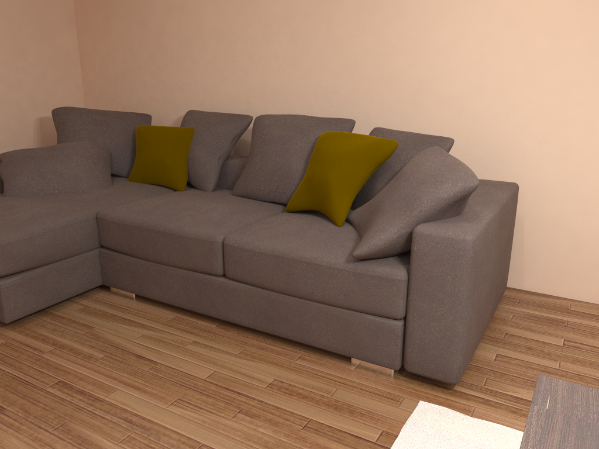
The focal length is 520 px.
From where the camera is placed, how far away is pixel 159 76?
15.1 feet

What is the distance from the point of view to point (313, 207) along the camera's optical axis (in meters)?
3.03

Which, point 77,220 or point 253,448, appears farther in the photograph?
point 77,220

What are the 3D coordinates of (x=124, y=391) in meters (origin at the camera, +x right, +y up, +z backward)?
(-0.79, -0.75, -2.34)

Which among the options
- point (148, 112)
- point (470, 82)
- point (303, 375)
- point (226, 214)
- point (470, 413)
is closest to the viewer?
point (470, 413)

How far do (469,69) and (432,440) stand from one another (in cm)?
230

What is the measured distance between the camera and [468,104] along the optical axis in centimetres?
335

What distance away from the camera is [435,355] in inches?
90.2

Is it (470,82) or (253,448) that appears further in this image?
(470,82)

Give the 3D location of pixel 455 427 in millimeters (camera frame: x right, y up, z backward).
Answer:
(632, -819, -2096)

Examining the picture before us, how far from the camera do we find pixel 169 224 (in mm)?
2958

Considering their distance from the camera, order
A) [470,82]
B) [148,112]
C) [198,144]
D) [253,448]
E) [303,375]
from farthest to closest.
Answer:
[148,112], [198,144], [470,82], [303,375], [253,448]

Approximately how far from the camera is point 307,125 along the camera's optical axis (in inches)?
133

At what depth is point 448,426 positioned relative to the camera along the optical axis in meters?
2.10

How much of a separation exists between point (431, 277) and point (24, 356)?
2.05 m

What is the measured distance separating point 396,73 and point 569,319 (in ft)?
6.24

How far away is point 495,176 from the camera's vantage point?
11.1 feet

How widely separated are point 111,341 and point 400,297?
1559 mm

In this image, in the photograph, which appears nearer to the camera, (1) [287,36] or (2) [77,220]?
(2) [77,220]

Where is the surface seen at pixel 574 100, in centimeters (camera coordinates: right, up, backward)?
(161, 73, -304)

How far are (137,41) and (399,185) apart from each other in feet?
10.7

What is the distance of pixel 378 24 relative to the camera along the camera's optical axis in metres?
3.52

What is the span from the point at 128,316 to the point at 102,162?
1.33 meters
